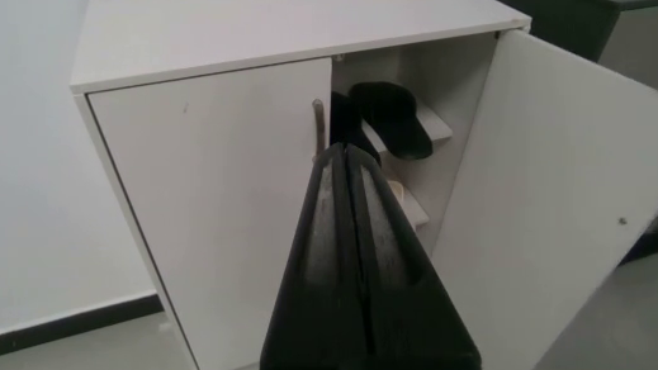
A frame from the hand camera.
Input: distance camera the black slippers at <394, 114>
(Unit: centimetres) Number only.
Output: 71.2
Input: The point at <332, 84> and the black slippers at <394, 114>: distance, in centimetres? Number only.
Output: 15.3
Input: Estimate depth: the point at <31, 212>. (Unit: centimetres) Number only.
Output: 75.3
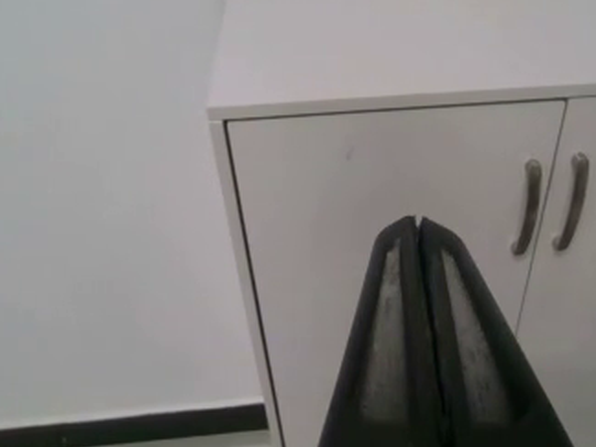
Input: distance camera the cabinet at <554, 145>
(Unit: centimetres) Number only.
Output: 45.8
Input: The cabinet at <554, 145> and the point at <26, 312>: distance, in centimetres? Number only.
Output: 77.3
Input: Estimate depth: the point at <98, 319>. (Unit: centimetres) Number only.
Output: 93.3
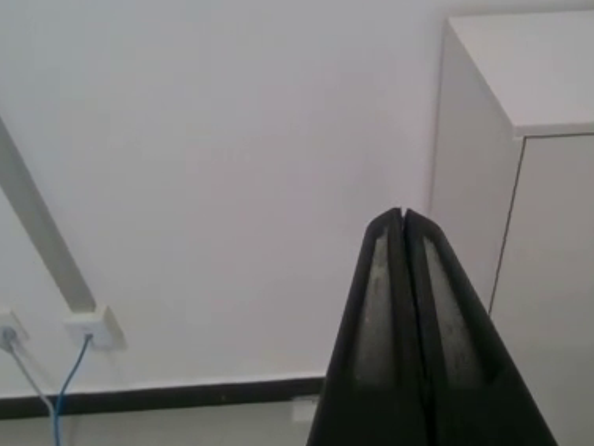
Input: distance camera the point at <263, 11>
(Unit: centimetres) Number only.
Output: 62.9
Input: The point at <263, 11> and the point at <48, 323>: distance, in centimetres? Number only.
Output: 66.3
Input: Estimate depth: the point at <541, 120>. (Unit: centimetres) Number only.
Output: 38.7
